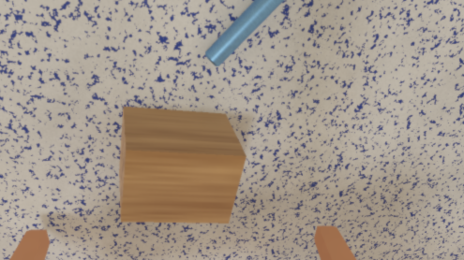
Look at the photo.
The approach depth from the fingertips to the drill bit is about 0.015 meters.
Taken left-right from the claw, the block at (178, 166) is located 0.001 meters to the left.
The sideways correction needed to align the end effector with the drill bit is 0.024 meters to the right.
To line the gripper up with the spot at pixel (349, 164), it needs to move 0.074 meters to the right.
